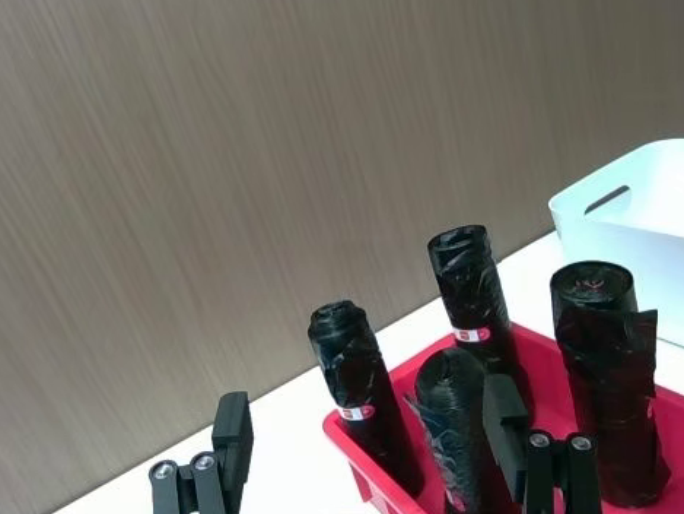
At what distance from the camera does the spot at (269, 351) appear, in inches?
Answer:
That's 23.9 in.
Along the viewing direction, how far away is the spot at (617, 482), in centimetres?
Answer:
36.9 cm.
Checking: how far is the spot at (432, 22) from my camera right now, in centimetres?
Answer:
59.8 cm from the camera.
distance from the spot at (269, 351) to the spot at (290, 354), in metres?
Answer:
Looks like 0.026 m.
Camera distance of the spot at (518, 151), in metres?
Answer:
Its depth is about 0.693 m.
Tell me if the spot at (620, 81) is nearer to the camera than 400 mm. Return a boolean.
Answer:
False
